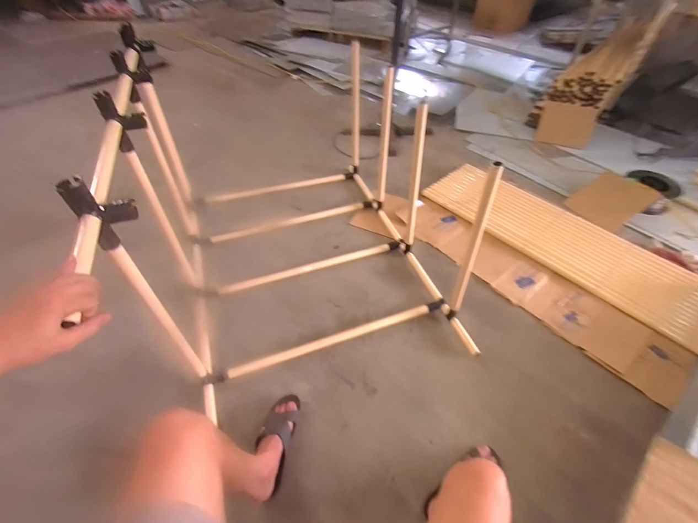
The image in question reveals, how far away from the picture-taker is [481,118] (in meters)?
2.180

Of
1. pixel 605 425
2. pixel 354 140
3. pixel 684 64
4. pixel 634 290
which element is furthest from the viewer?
pixel 684 64

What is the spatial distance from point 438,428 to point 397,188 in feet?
3.754

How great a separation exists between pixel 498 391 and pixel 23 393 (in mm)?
1414

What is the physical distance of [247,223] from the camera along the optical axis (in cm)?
179.0

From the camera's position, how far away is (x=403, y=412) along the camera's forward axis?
1012 mm

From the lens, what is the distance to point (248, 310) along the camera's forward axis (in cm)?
114.8

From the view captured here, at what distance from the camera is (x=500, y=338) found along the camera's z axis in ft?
3.724

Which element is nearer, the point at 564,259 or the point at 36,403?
the point at 36,403

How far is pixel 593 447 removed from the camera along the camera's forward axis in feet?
2.936

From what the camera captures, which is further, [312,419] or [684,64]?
[684,64]

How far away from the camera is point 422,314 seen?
3.905 feet

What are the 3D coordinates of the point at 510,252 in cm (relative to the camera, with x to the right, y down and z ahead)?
(68.5, -3.6, 141.2)

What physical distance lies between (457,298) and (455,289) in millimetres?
30

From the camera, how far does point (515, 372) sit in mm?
1058

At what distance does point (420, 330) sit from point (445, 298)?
0.179 m

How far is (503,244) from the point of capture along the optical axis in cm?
143.8

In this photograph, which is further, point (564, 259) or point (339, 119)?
point (339, 119)

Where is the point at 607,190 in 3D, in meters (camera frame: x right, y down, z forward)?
(1.213, -0.332, 1.559)

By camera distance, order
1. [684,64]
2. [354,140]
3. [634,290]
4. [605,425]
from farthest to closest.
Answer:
[684,64] → [354,140] → [634,290] → [605,425]

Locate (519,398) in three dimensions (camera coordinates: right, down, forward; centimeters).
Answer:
(52.1, 41.9, 101.6)

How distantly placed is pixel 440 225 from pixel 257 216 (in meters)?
0.954

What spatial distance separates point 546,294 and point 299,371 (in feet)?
3.170
